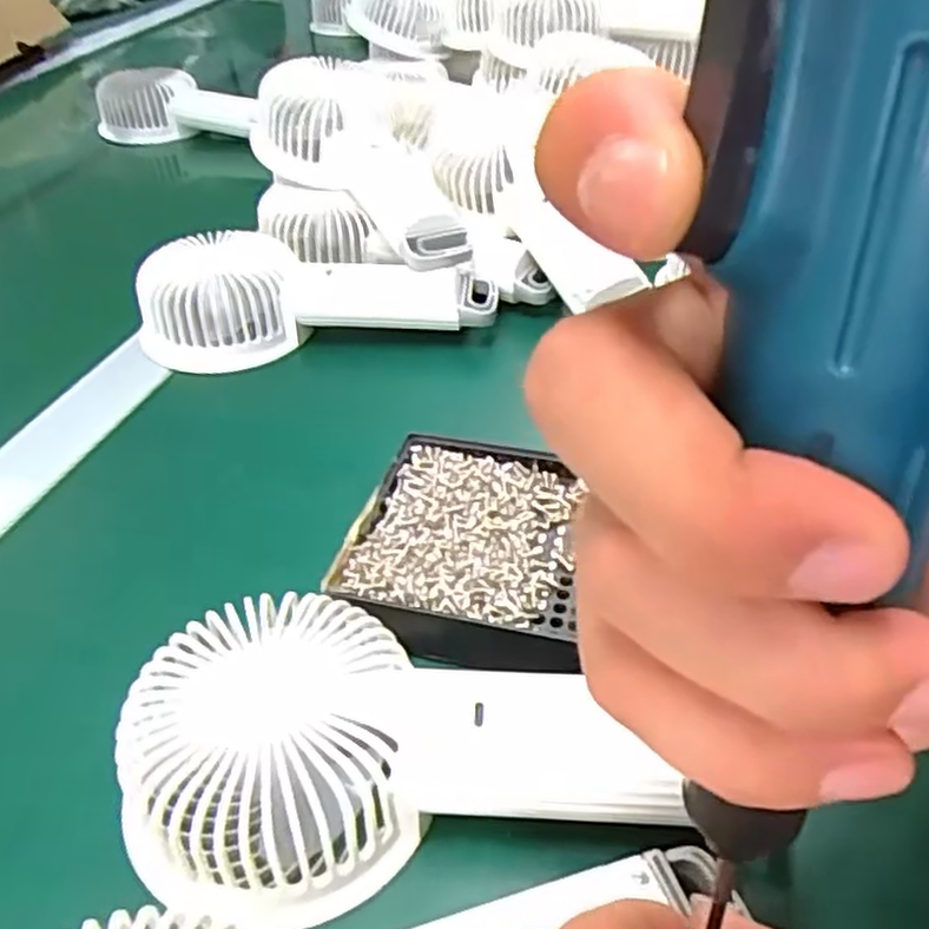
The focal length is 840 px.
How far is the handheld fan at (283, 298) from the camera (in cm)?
44.1
